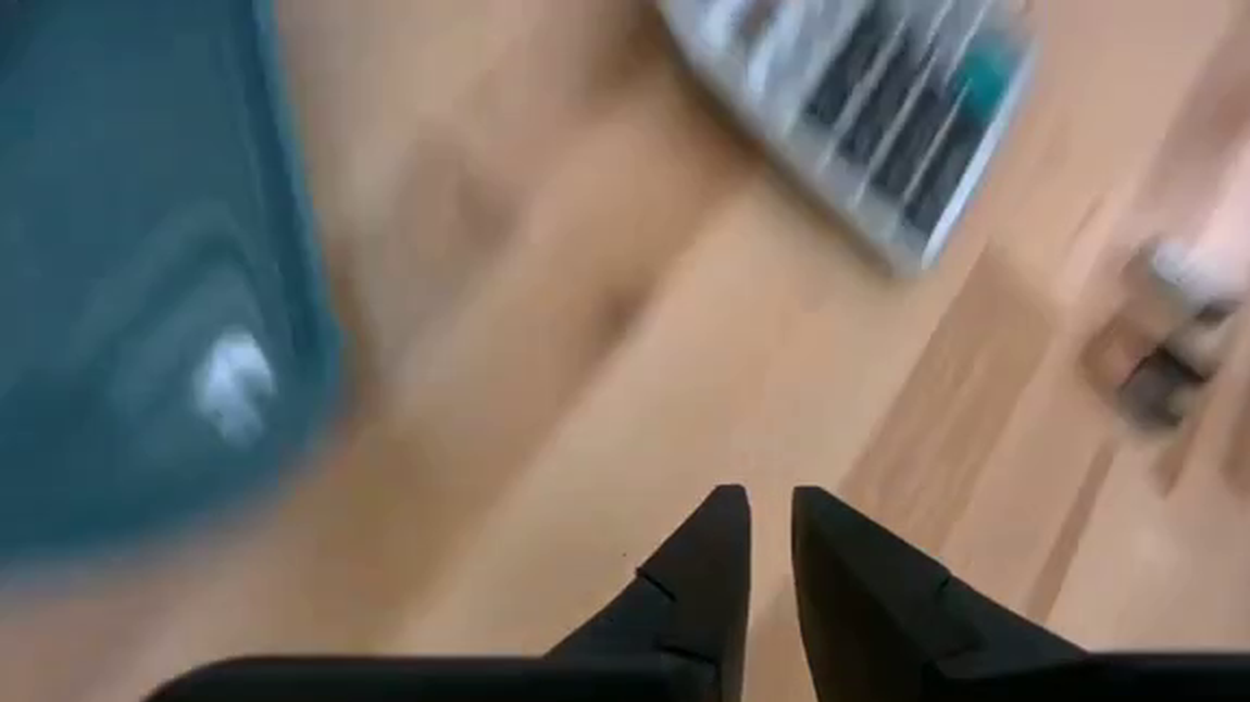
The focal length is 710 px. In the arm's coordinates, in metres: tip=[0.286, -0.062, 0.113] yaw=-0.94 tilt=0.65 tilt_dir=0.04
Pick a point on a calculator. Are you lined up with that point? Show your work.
Calculator: pixel (872, 85)
Going straight down, the gripper lands at: (594, 521)
Offset right in the image ≈ 0.082 m
Offset up in the image ≈ 0.143 m
Image right, in the arm's axes = (cos(yaw), sin(yaw)) = (cos(-0.94), sin(-0.94)) = (0.590, -0.808)
Image up, in the arm's axes = (-sin(yaw), cos(yaw)) = (0.808, 0.590)
Move = offset right × image right + offset up × image up = 0.082 × (0.590, -0.808) + 0.143 × (0.808, 0.590) = (0.164, 0.018) m
Target = tip + move = (0.286, -0.062) + (0.164, 0.018) = (0.450, -0.044) m
Distance to move = √(0.164² + 0.018²) = 0.165 m
Lined up (within 0.02 m)? 0.165 ≥ 0.02, so no
